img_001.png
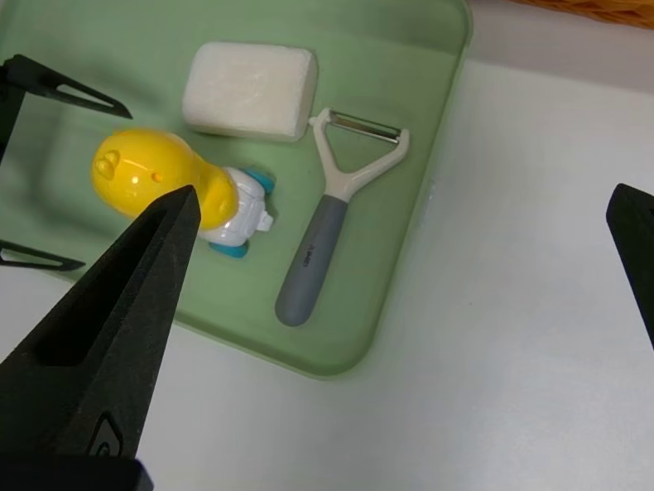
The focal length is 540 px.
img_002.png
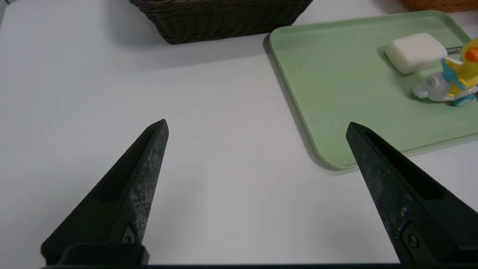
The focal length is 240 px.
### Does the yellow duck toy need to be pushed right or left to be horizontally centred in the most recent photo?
left

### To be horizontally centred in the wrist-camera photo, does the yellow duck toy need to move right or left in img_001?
right

